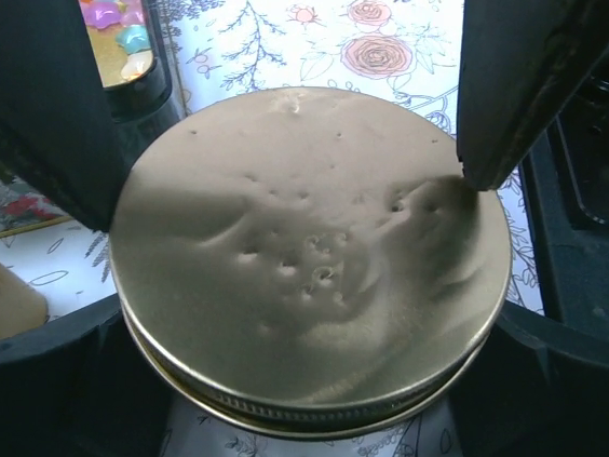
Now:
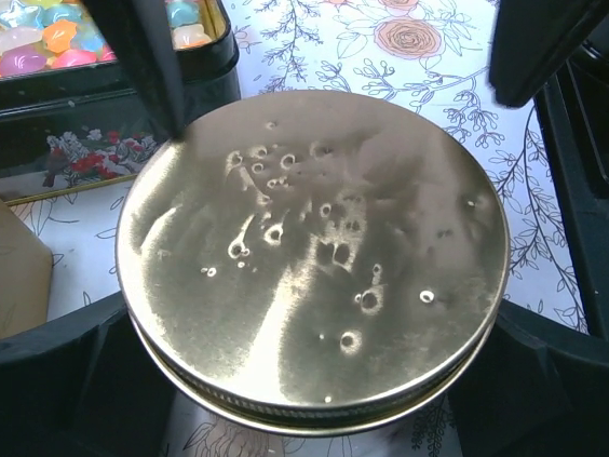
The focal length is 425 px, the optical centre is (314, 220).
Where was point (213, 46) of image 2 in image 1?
[135, 84]
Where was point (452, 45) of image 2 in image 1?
[424, 63]
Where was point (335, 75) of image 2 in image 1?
hidden
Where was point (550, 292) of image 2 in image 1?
hidden
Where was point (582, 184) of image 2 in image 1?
[559, 213]
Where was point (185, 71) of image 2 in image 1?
[112, 111]
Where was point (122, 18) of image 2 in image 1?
moved
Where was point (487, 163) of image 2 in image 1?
hidden
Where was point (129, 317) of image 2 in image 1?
on the gripper
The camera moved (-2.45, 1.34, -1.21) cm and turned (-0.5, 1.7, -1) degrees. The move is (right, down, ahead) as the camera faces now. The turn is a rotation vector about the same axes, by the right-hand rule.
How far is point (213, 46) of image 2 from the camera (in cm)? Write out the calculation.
In image 1: (135, 84)
Lens distortion: small
Corrected for the turn = (135, 84) rotated by (0.5, -1.7, 1) degrees = (122, 75)
Parallax in x = 122 - 213 = -91 px
Pixels from centre = 122 - 314 = -192 px
Depth = (focal length · move right - pixels from centre · move ahead) / parallax = (425 · (-2.45) - (-192) · (-1.21)) / (-91) = (-1041.25 - 232.32) / (-91) = -1273.57 / (-91) = 14.0 cm
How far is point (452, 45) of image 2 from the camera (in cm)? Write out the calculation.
In image 1: (424, 63)
Lens distortion: small
Corrected for the turn = (424, 63) rotated by (0.5, -1.7, 1) degrees = (414, 62)
Parallax in x = 414 - 452 = -38 px
Pixels from centre = 414 - 314 = 100 px
Depth = (focal length · move right - pixels from centre · move ahead) / parallax = (425 · (-2.45) - 100 · (-1.21)) / (-38) = (-1041.25 - (-121)) / (-38) = -920.25 / (-38) = 24.2 cm
